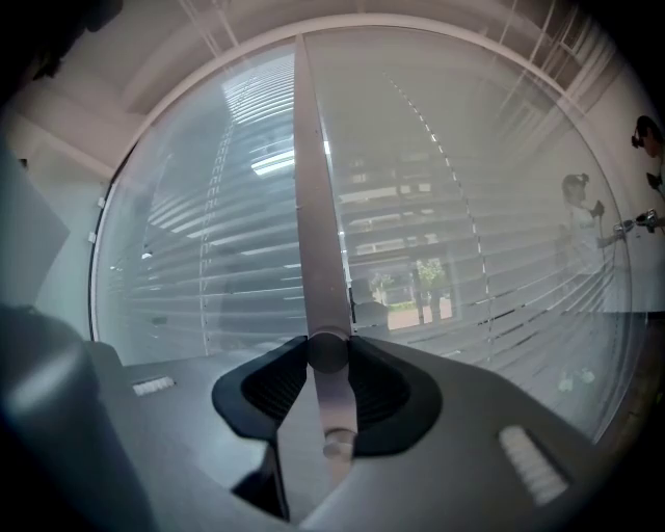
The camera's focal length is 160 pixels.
Q: What distance separates point [374, 400] from the small round knob at [327, 352] (centimeters)? Number only.
A: 4.1
Q: Report the depth value at point [329, 309]. Use centimeters. Number only.
A: 10.3
Q: distance from camera to the small round knob at [327, 352] (centimeters)? Number only.
A: 9.4
